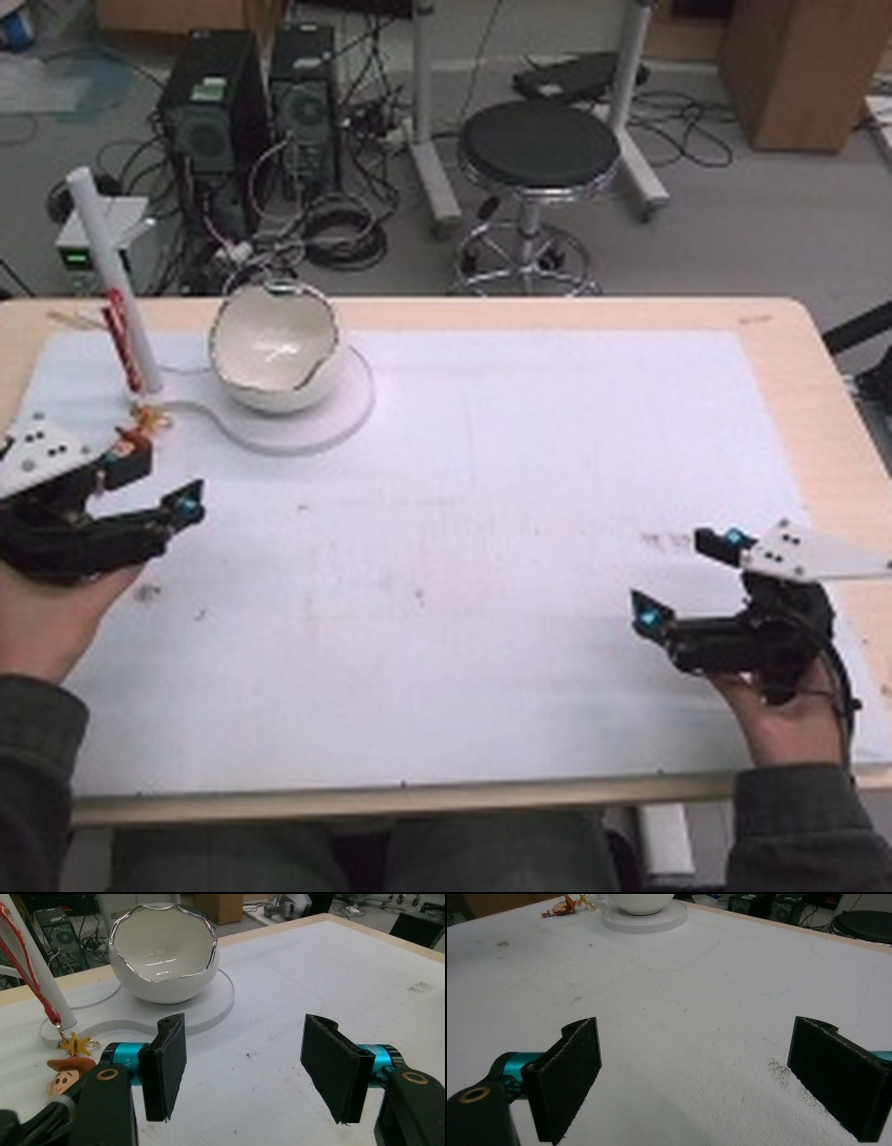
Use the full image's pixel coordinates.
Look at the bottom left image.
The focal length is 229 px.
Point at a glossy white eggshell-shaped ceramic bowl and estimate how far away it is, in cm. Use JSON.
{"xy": [163, 957], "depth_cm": 32.9}
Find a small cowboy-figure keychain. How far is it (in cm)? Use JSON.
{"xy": [65, 1076], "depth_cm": 20.7}
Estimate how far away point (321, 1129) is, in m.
0.21
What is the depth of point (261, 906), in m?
2.68
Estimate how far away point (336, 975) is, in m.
0.41
